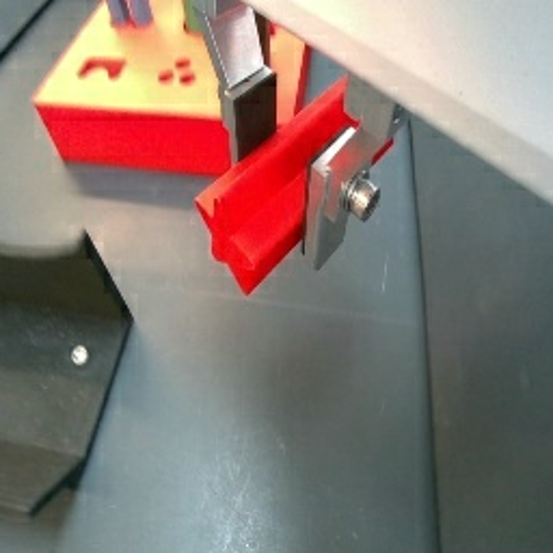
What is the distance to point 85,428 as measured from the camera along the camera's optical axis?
20.8 centimetres

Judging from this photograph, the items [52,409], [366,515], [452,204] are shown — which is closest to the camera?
[366,515]

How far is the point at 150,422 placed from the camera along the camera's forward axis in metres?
0.215

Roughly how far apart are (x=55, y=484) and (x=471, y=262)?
26.7 cm

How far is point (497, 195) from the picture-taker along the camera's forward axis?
22.2 centimetres

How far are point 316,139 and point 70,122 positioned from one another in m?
0.253

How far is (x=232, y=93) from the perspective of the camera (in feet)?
0.440

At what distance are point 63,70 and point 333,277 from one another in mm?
287

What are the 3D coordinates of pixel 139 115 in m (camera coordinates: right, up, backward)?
(-0.111, 0.102, -0.283)

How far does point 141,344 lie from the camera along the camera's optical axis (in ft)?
0.787

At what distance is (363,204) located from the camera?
110 millimetres

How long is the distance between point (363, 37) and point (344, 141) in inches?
1.72

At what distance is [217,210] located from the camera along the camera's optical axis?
0.441 feet

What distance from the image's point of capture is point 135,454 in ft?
0.679

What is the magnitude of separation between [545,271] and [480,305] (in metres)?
0.035

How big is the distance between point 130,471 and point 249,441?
0.239ft

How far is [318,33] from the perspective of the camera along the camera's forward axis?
3.06 inches

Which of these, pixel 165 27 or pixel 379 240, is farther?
pixel 165 27

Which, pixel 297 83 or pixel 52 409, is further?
pixel 297 83

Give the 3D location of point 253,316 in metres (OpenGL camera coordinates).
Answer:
(-0.012, -0.022, -0.246)

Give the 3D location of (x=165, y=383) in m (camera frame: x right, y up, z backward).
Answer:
(-0.071, -0.054, -0.226)

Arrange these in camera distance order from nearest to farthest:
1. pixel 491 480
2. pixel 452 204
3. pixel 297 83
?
pixel 491 480 → pixel 452 204 → pixel 297 83

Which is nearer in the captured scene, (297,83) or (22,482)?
(22,482)
